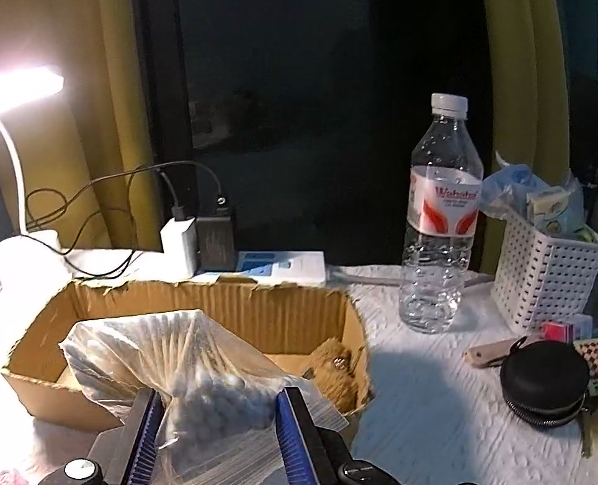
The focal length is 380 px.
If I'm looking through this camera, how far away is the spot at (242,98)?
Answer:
The depth is 75.4 cm.
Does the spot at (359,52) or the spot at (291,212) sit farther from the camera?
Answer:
The spot at (291,212) is the farther one.
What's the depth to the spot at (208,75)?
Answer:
72.8 cm.
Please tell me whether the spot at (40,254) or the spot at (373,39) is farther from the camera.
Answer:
The spot at (373,39) lies farther out.
